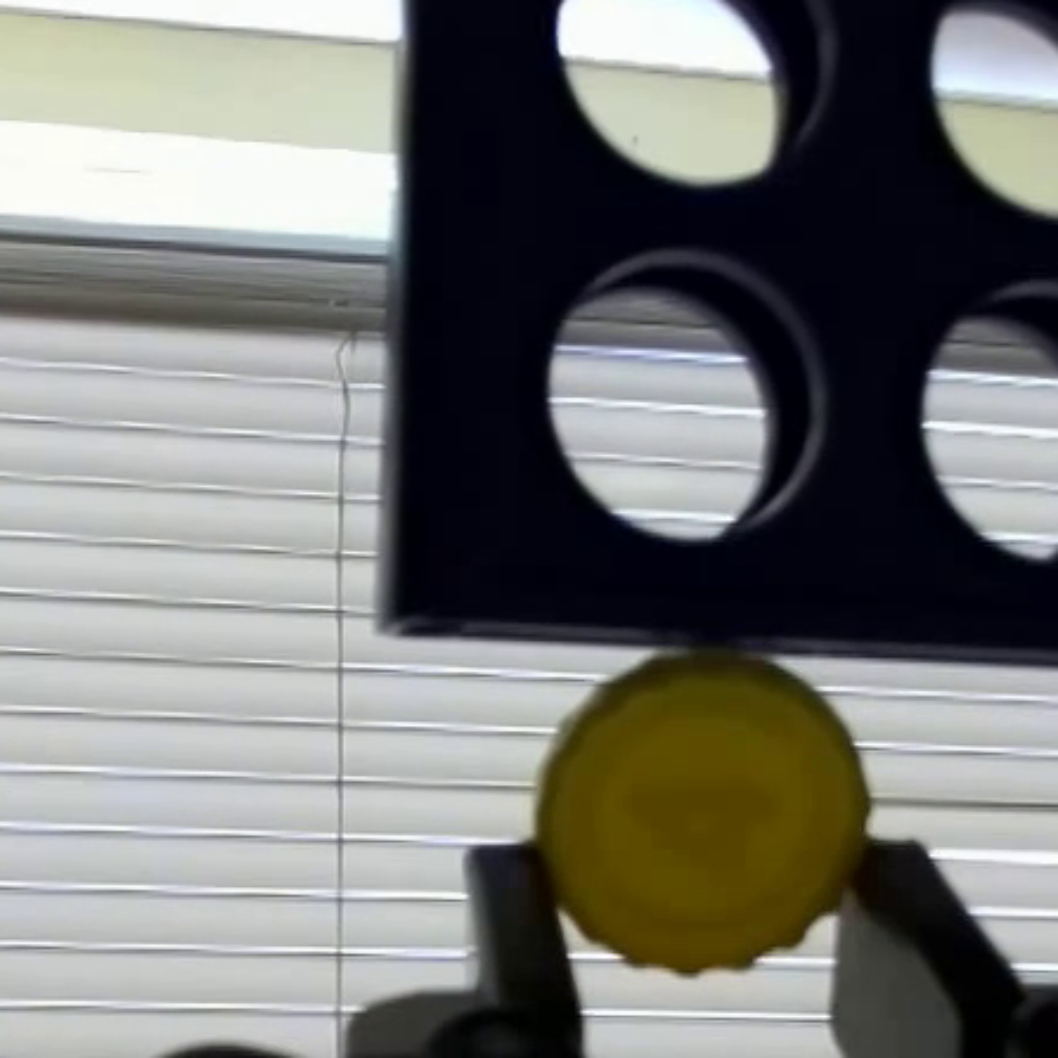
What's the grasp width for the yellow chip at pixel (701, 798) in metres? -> 0.030 metres
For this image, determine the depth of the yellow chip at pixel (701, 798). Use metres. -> 0.158 metres
